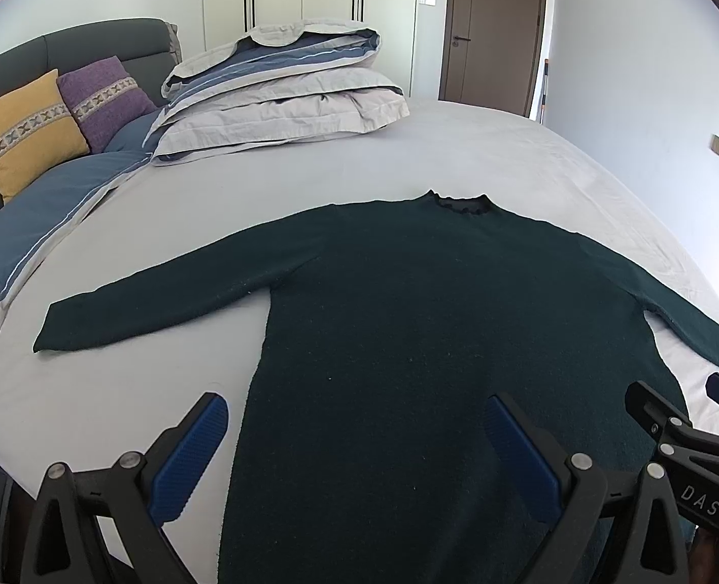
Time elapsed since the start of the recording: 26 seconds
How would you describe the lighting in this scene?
Bright and even

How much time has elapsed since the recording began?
The elapsed time is 26 seconds.

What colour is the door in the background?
Greyish brown

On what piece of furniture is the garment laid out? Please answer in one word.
Bed

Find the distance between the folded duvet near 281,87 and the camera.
67.2 cm.

